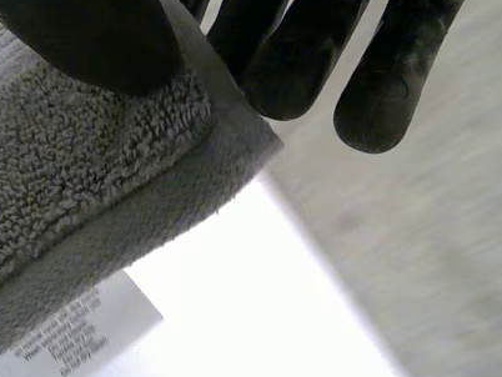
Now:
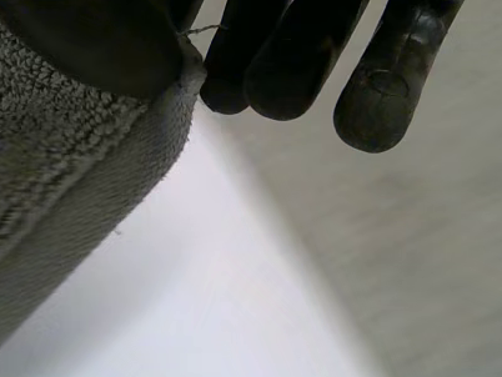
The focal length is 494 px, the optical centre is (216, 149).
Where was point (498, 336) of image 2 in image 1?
out of view
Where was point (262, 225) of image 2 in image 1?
[378, 336]
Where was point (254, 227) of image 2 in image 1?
[370, 338]
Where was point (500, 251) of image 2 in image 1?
out of view
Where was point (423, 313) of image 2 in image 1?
out of view
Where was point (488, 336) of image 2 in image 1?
out of view
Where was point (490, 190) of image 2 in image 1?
out of view
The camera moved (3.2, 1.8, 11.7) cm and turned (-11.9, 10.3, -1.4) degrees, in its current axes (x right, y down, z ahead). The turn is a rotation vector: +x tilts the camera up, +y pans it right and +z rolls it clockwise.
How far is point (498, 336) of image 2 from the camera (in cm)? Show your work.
Match in image 1: out of view, so can't triangulate
Depth ≈ 55.2 cm
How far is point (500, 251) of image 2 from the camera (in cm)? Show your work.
Match in image 1: out of view, so can't triangulate
Depth ≈ 53.3 cm
